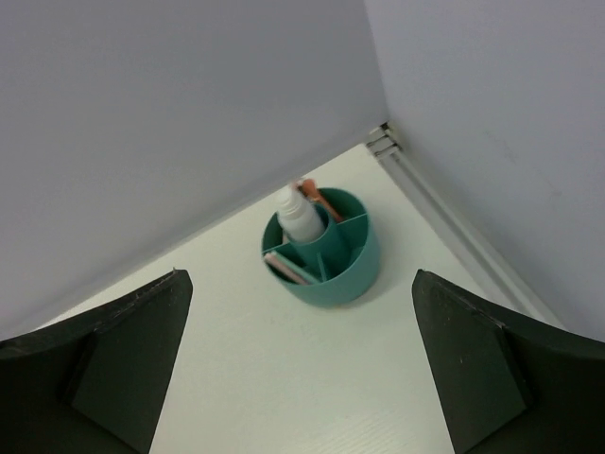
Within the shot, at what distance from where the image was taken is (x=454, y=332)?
0.11 meters

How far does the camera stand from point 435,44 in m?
0.41

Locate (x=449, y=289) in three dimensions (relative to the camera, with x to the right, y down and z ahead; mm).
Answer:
(46, 20, 114)

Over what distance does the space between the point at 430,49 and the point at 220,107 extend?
30.7cm

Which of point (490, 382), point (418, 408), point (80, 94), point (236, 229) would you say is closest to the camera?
point (490, 382)

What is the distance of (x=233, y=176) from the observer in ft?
2.19

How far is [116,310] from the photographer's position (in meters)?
0.10

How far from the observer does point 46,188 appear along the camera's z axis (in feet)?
1.86

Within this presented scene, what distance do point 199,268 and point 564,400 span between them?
0.62 m

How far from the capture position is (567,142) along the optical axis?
300 mm

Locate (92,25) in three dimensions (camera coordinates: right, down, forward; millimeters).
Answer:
(-249, -241, 443)

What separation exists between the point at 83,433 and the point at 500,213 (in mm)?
488

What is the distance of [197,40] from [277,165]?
0.25 metres

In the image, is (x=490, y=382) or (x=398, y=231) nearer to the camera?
(x=490, y=382)

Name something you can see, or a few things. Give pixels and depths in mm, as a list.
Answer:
- orange-red stick (321, 200): 510 mm
- teal tub (345, 274): 434 mm
- white bottle (301, 216): 423 mm

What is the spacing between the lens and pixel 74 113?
0.51m

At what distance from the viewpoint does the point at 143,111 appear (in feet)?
1.75
